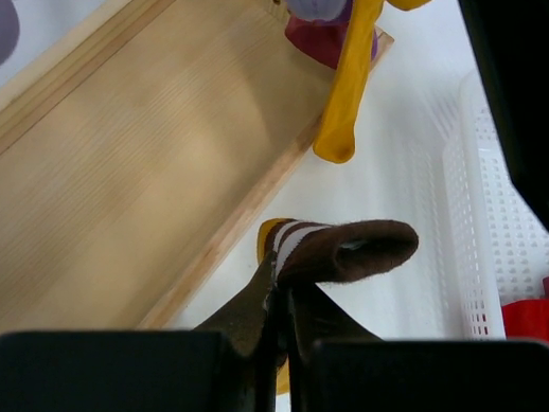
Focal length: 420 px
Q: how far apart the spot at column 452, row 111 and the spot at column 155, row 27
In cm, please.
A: 34.5 cm.
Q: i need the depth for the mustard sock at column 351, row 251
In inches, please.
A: 4.9 in.
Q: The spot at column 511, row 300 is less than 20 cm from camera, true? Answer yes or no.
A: No.
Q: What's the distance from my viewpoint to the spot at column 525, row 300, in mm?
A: 396 mm.
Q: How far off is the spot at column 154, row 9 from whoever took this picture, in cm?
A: 43.8 cm.
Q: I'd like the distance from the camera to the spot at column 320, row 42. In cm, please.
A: 37.8 cm.
